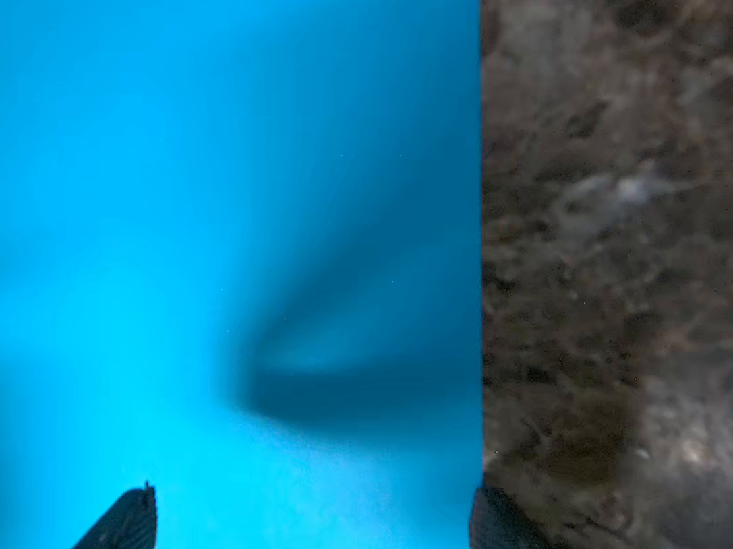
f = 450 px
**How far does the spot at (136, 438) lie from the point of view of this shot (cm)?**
12.7 cm.

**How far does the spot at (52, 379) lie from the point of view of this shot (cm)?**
13.2 cm.

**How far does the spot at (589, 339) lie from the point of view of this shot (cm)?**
9.0 cm.

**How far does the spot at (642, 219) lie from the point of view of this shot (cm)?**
8.3 cm.

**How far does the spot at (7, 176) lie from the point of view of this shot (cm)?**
11.8 cm.

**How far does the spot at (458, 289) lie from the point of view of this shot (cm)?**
9.4 cm.

